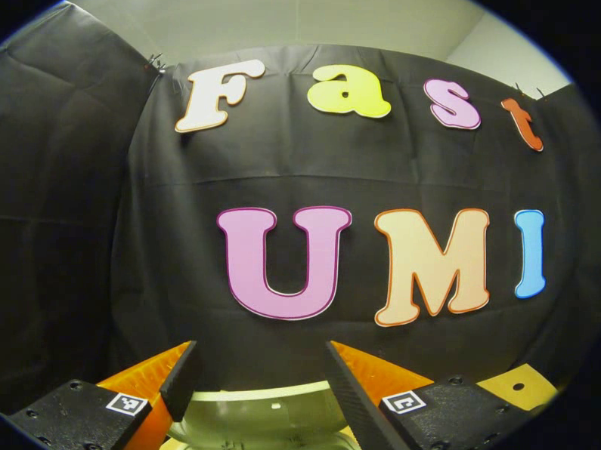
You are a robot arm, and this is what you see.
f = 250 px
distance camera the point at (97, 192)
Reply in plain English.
The depth of the point at (97, 192) is 451 millimetres.
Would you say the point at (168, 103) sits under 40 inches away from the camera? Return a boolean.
True
